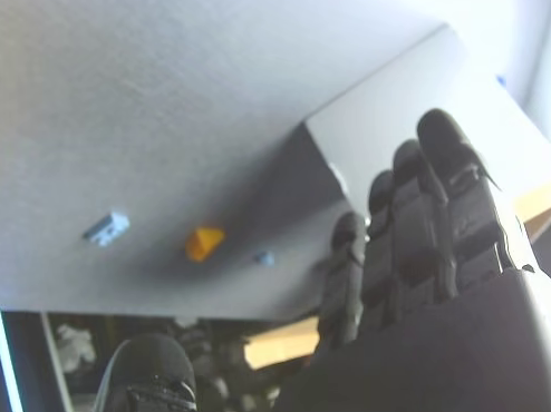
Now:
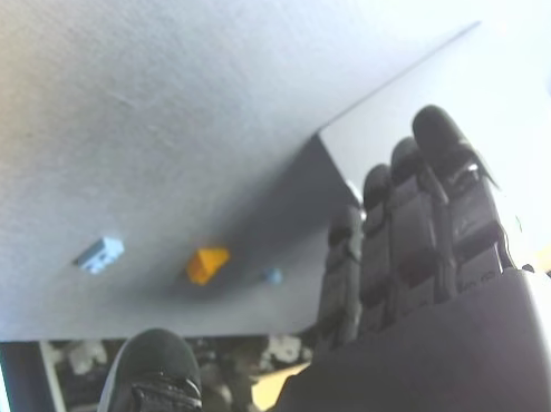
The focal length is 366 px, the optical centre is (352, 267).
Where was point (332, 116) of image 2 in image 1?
[318, 106]
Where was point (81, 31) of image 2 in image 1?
[102, 29]
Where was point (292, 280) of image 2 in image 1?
[284, 263]
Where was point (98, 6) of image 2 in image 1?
[117, 8]
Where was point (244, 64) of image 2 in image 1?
[239, 58]
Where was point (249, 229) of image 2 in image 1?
[243, 211]
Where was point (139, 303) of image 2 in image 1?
[141, 279]
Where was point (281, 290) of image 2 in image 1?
[273, 272]
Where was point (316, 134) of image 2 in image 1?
[302, 122]
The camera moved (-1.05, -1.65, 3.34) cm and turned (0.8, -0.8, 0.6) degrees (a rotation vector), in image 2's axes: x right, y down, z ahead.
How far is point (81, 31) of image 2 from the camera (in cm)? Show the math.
Match in image 1: (102, 29)
Lens distortion: small
Corrected for the turn = (102, 29) rotated by (-0.8, 0.8, -0.6) degrees = (109, 41)
Parallax in x = 109 - 81 = 28 px
Pixels from centre = 109 - 352 = -243 px
Depth = (focal length * move right - pixels from centre * move ahead) / parallax = (366 * (-1.05) - (-243) * 3.34) / 28 = (-384.3 - (-811.62)) / 28 = 427.32 / 28 = 15.3 cm
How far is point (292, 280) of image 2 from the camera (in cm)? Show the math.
Match in image 1: (284, 263)
Lens distortion: small
Corrected for the turn = (284, 263) rotated by (-0.8, 0.8, -0.6) degrees = (289, 269)
Parallax in y = 269 - 280 = -11 px
Pixels from centre = 269 - 267 = 2 px
Depth = (focal length * move down - pixels from centre * move ahead) / parallax = (366 * (-1.65) - 2 * 3.34) / (-11) = (-603.9 - 6.68) / (-11) = -610.58 / (-11) = 55.5 cm
